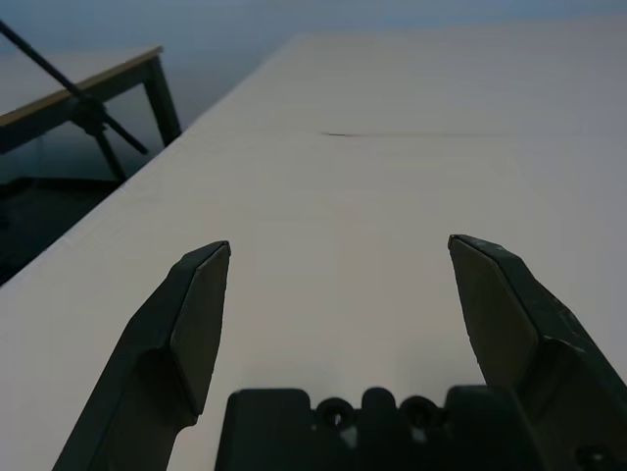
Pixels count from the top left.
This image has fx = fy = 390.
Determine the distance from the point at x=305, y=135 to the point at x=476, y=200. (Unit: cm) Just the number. 22.0
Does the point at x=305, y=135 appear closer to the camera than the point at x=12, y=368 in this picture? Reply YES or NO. NO
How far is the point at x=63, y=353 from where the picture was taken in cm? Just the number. 21.6
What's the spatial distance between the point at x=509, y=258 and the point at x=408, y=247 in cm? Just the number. 17.1
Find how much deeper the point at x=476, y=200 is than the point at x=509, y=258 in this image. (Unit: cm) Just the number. 21.1
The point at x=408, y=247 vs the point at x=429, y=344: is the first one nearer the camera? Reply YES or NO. NO
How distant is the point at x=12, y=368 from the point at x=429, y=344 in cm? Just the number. 22.7
